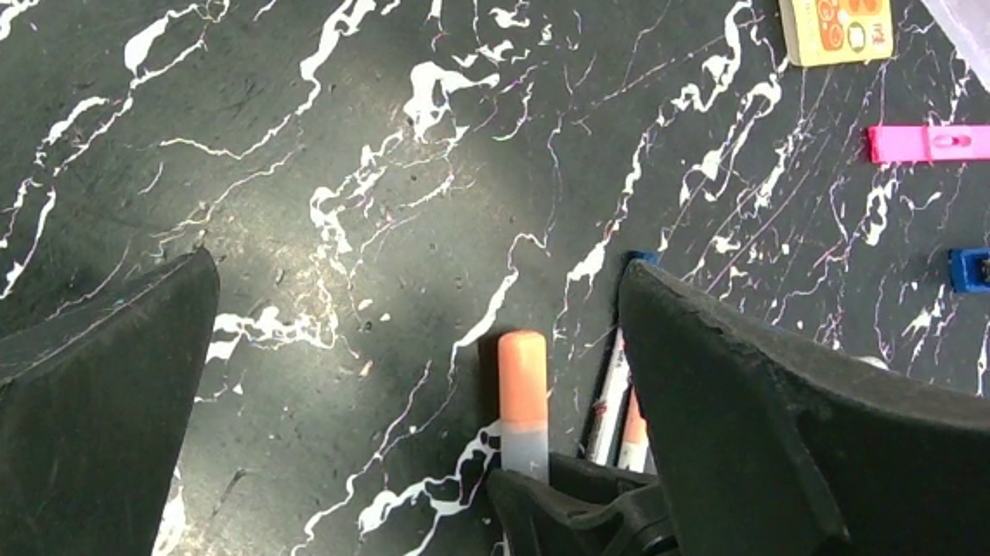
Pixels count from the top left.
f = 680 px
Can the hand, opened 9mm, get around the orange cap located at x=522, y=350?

No

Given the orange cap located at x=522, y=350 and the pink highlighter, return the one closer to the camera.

orange cap

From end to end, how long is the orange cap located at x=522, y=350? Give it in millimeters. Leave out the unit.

44

